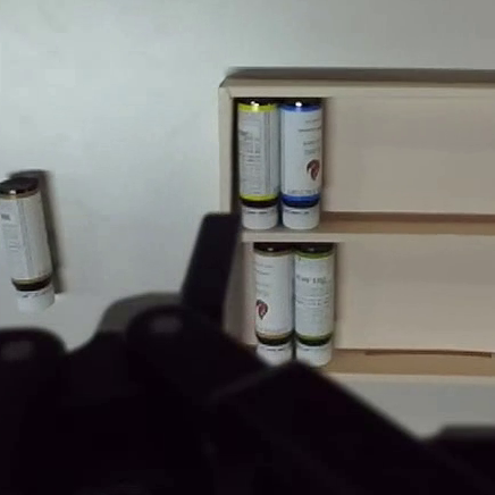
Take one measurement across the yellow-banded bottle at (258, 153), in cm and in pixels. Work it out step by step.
Physical size: about 7.7 cm
Edges: (258, 99), (258, 228)
Size in pixels = 228 - 99 = 129 px
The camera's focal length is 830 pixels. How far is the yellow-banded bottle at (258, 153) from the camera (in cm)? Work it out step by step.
Depth = focal length * physical size / size in pixels = 830 * 7.7 / 129 = 49.5 cm
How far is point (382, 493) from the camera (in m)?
0.078
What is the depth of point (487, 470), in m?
0.088
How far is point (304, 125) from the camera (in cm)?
46.5
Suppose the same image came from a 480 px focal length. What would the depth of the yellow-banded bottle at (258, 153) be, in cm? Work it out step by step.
Depth = focal length * physical size / size in pixels = 480 * 7.7 / 129 = 28.7 cm
